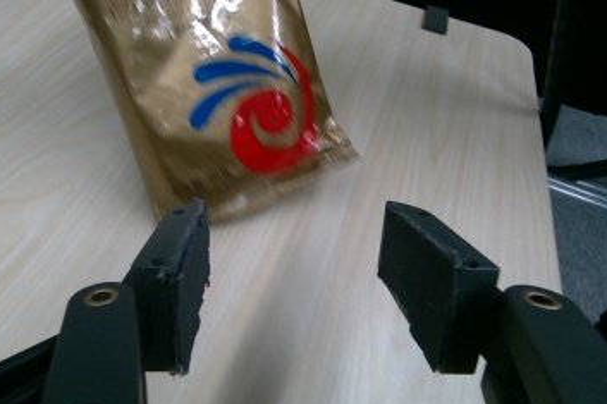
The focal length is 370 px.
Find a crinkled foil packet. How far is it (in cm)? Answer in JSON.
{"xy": [208, 61], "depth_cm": 15.0}
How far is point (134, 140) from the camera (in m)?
0.154
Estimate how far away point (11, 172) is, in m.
0.174
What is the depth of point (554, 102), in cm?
25.1
